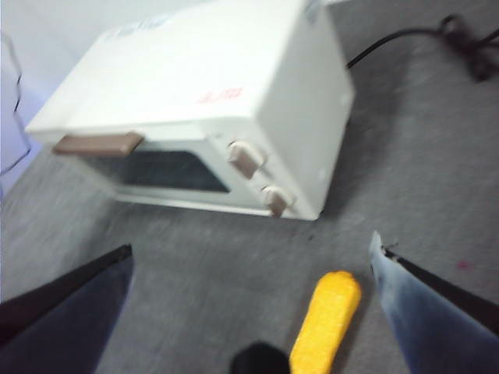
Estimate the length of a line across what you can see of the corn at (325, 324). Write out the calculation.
Real size: about 3.8 cm
Edge pixels: (305, 317), (345, 332)
Size in pixels = sqrt((345 - 305)^2 + (332 - 317)^2) = 43 px
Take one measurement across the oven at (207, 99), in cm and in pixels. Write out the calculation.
Real size: about 40.0 cm
Edge pixels: (61, 84), (348, 114)
Size in pixels = sqrt((348 - 61)^2 + (114 - 84)^2) = 289 px
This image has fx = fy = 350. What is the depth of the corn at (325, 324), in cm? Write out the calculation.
Distance = focal length * real size / size in pixels = 350 * 3.8 / 43 = 30.9 cm
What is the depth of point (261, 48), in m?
0.323
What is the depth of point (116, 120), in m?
0.371
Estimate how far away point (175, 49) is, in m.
0.405
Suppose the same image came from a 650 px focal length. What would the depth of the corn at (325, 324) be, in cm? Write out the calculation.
Distance = focal length * real size / size in pixels = 650 * 3.8 / 43 = 57.4 cm
